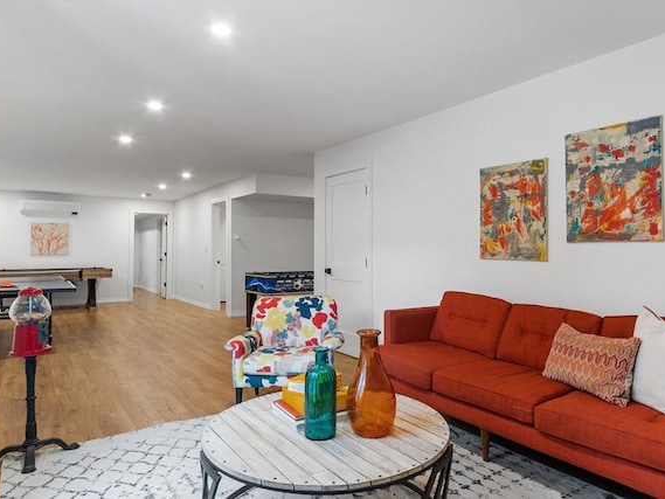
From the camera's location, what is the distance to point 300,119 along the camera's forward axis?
13.5 feet

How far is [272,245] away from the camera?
8.27 metres

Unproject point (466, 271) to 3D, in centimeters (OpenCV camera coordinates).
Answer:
(112, 18, 356)

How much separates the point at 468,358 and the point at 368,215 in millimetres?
2165

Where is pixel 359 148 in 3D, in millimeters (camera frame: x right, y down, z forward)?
(300, -1116, 4783)

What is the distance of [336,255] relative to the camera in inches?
203

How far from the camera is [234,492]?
200cm

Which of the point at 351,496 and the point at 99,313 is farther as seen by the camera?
the point at 99,313

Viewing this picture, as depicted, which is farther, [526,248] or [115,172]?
[115,172]

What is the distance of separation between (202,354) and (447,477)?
386cm

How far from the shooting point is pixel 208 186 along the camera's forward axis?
8370mm

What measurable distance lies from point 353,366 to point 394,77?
2768 mm

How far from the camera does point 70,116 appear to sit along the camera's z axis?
4001mm

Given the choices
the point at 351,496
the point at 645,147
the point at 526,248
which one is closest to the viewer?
the point at 351,496

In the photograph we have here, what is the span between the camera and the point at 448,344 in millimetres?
3199

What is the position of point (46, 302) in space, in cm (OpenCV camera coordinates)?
(-163, 30, 250)

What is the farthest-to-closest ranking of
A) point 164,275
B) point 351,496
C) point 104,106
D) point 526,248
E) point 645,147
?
1. point 164,275
2. point 104,106
3. point 526,248
4. point 645,147
5. point 351,496

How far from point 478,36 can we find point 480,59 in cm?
31

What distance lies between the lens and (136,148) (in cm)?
527

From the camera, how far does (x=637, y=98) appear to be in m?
2.53

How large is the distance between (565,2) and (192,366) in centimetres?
424

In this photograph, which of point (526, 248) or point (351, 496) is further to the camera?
point (526, 248)

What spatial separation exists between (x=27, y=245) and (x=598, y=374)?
10.3 meters
